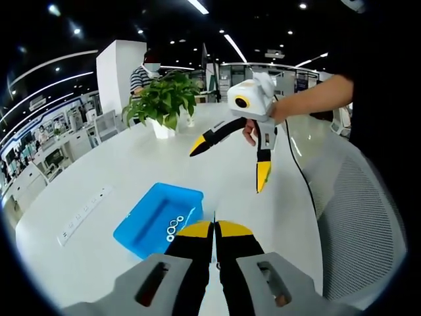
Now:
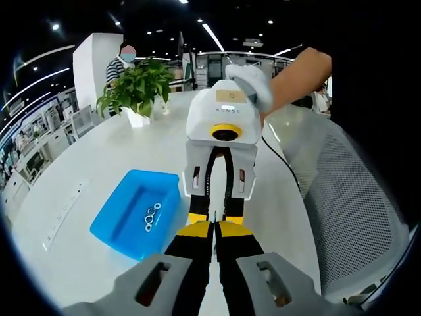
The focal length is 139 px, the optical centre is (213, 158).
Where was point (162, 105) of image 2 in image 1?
[187, 118]
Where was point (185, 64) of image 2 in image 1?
[209, 75]
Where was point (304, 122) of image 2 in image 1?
[324, 143]
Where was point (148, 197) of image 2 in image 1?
[172, 209]
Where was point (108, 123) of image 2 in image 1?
[133, 131]
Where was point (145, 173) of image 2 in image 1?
[170, 187]
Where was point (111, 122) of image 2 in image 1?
[136, 131]
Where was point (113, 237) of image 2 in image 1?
[135, 243]
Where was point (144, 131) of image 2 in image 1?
[169, 143]
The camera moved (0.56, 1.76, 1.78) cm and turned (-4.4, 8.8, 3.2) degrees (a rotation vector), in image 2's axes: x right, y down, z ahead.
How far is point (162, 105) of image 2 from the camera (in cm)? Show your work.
Same point in image 1: (187, 118)
Lens distortion: too large to triangulate
Depth ≈ 72.8 cm
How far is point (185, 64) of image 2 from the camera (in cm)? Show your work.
Same point in image 1: (209, 75)
Lens distortion: too large to triangulate
Depth ≈ 156.6 cm
